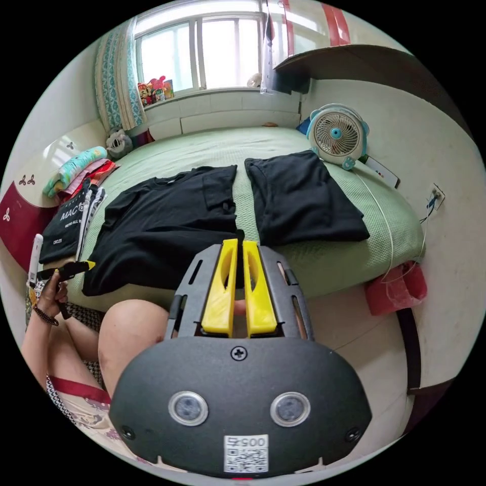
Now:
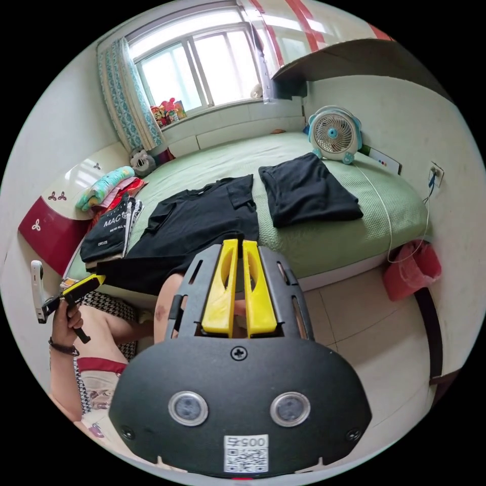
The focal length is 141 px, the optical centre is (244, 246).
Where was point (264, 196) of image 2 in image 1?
[248, 196]
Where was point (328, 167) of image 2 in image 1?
[329, 170]
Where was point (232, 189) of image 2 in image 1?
[209, 180]
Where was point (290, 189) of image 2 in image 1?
[285, 191]
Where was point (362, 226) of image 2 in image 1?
[366, 248]
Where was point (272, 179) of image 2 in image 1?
[261, 176]
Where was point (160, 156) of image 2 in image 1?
[139, 138]
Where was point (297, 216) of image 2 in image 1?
[294, 234]
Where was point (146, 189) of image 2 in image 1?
[115, 174]
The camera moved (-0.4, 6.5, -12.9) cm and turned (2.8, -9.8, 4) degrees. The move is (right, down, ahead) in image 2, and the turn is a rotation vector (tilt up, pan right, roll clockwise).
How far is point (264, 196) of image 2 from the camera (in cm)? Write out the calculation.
In image 1: (248, 196)
Lens distortion: small
Corrected for the turn = (248, 196) rotated by (-2.8, 9.8, -4) degrees = (269, 202)
Disparity in y = 202 - 196 = 6 px, too small to triangulate
Depth by eye ≈ 55.6 cm
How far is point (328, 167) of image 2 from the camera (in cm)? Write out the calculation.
In image 1: (329, 170)
Lens distortion: too large to triangulate
Depth by eye ≈ 63.1 cm
